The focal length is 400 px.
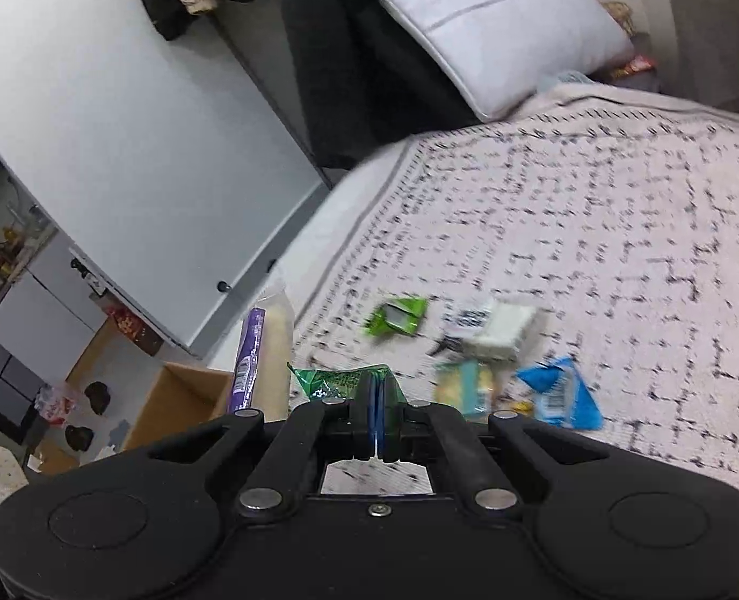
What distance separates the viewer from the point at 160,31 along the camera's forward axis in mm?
1024

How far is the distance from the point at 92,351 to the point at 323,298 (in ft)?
7.505

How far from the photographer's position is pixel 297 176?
1590 millimetres

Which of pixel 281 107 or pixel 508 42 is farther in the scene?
pixel 281 107

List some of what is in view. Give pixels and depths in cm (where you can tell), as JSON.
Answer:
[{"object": "small green packet", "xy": [397, 315], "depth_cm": 35.4}, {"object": "green snack bag", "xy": [338, 380]}, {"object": "blue packet", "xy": [562, 396], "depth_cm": 21.8}, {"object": "white pillow", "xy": [501, 24], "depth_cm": 44.7}, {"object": "white packet", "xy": [500, 333], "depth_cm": 27.5}, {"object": "yellow-teal packet", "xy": [464, 386], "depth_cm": 27.3}]

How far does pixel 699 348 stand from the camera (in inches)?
7.64

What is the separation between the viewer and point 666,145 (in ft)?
0.999

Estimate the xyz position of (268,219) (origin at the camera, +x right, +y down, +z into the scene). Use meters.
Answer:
(-0.401, -0.317, 1.527)

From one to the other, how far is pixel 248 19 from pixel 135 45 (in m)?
0.416

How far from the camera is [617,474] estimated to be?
56mm

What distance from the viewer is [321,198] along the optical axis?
1.680 metres

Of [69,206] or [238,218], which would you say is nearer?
[69,206]

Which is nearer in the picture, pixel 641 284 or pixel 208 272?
pixel 641 284

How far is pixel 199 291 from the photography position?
1370mm

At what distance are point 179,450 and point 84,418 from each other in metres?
2.194

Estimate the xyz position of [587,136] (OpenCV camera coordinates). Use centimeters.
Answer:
(24.3, -18.2, 37.3)

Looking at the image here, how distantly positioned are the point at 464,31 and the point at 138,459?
585mm

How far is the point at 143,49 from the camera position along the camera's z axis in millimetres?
1021
